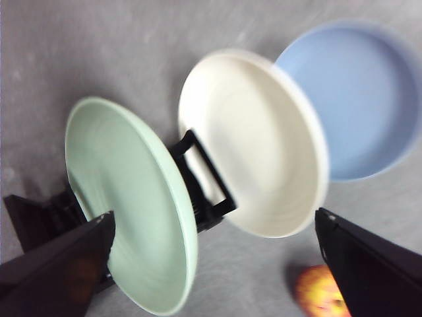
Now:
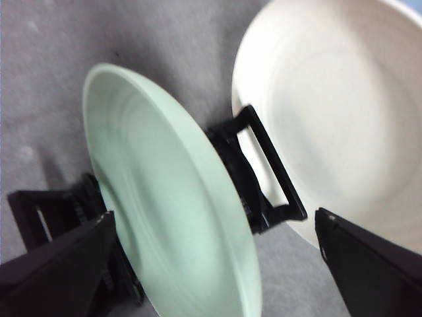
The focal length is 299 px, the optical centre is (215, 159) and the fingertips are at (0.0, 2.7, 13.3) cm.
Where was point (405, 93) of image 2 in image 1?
[285, 114]
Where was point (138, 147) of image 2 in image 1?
[108, 159]
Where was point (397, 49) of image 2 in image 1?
[275, 87]
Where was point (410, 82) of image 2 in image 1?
[285, 107]
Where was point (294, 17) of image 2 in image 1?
[217, 70]
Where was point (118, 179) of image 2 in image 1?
[89, 189]
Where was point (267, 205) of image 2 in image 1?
[210, 204]
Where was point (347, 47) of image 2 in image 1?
[251, 88]
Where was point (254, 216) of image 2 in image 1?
[201, 215]
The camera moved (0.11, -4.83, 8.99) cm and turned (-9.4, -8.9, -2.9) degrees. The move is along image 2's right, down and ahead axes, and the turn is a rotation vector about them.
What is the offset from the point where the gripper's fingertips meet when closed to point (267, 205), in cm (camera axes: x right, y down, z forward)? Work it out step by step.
Match in image 1: (210, 204)
Lens distortion: small
Without the rotation = (210, 204) rotated by (9.4, 8.9, 2.9) degrees = (256, 156)
Shift in y = 156 - 205 = -49 px
Pixels from centre = 156 - 159 = -3 px
Depth = (focal length × move down - pixels from centre × move ahead) / shift = (299 × (-4.83) - (-3) × 8.99) / (-49) = (-1444.17 - (-26.97)) / (-49) = -1417.2 / (-49) = 28.9 cm
Right of the camera = (x - centre x) × depth / focal length = (267 - 215) × 28.9 / 299 = 5.0 cm
Down from the camera = (y - centre y) × depth / focal length = (205 - 159) × 28.9 / 299 = 4.4 cm
Offset = (right, down, depth) - fingertips = (5.0, 4.4, 28.9) - (0.0, 2.7, 13.3) = (5.0, 1.7, 15.6) cm
Is that point where the fingertips would close? no
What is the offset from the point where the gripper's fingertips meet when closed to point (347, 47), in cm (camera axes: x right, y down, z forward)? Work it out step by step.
Match in image 1: (251, 88)
Lens distortion: small
Without the rotation = (251, 88) rotated by (9.4, 8.9, 2.9) degrees = (308, 33)
Shift in x = 308 - 347 = -39 px
Pixels from centre = 308 - 215 = 93 px
Depth = (focal length × move right - pixels from centre × move ahead) / shift = (299 × 0.11 - 93 × 8.99) / (-39) = (32.89 - 836.07) / (-39) = -803.18 / (-39) = 20.6 cm
Right of the camera = (x - centre x) × depth / focal length = (347 - 215) × 20.6 / 299 = 9.1 cm
Down from the camera = (y - centre y) × depth / focal length = (47 - 159) × 20.6 / 299 = -7.7 cm
Offset = (right, down, depth) - fingertips = (9.1, -7.7, 20.6) - (0.0, 2.7, 13.3) = (9.1, -10.4, 7.3) cm
Is that point where the fingertips would close? no
